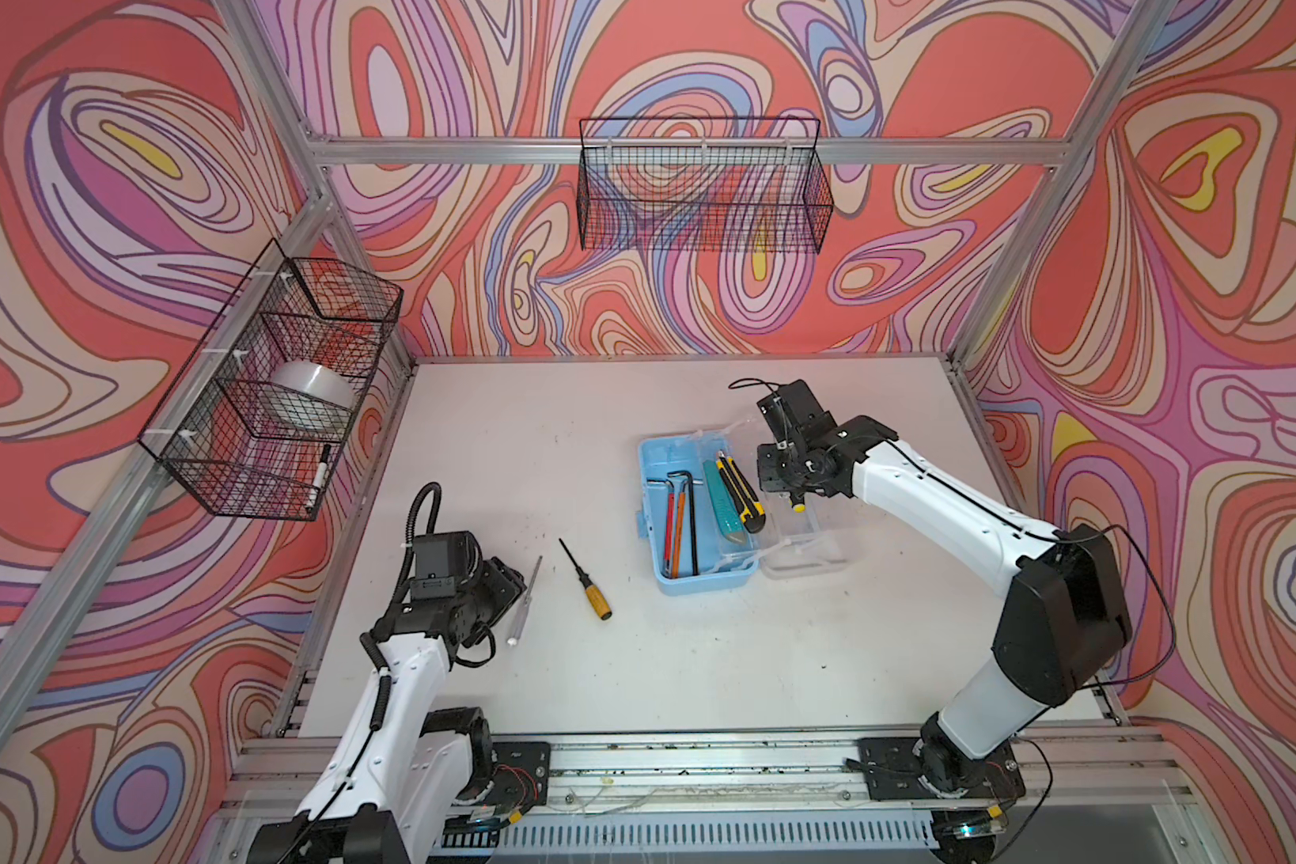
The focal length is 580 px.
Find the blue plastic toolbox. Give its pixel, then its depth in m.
(701, 522), 0.995 m
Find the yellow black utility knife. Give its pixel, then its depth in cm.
(752, 510), 90.0 cm
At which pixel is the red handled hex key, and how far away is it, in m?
(669, 509), 1.009 m
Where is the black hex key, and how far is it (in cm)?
(694, 525), 97.6 cm
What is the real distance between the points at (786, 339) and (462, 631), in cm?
89.2
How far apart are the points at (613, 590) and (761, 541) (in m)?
0.243
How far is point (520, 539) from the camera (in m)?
0.971
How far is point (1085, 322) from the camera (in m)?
0.906
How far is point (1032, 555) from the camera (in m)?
0.470
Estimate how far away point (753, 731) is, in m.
0.794
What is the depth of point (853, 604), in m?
0.907
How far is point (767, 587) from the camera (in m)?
0.913
